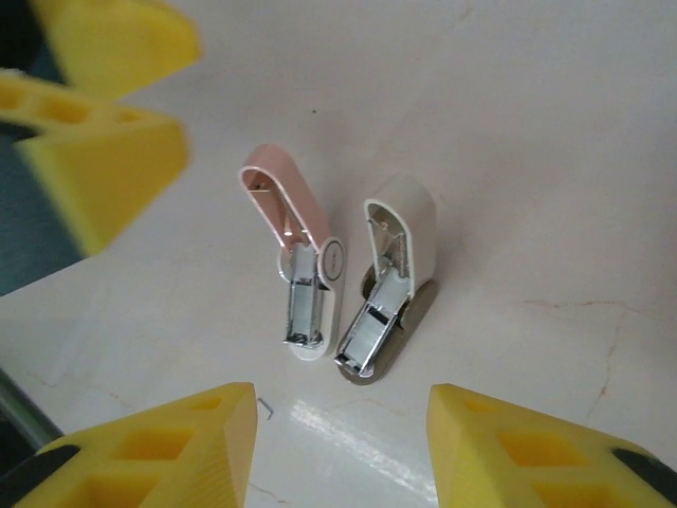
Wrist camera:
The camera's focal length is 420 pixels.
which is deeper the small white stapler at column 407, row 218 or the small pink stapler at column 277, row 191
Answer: The small pink stapler.
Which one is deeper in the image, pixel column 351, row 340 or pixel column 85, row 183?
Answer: Pixel column 351, row 340.
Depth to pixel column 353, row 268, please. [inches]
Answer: 8.8 in.
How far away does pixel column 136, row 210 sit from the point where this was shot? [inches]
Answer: 4.3 in.
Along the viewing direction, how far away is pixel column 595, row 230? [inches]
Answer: 6.8 in.
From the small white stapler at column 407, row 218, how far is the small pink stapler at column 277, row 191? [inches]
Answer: 3.0 in.
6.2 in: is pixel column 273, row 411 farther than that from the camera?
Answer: Yep.
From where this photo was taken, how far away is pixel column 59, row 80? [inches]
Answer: 6.5 in.
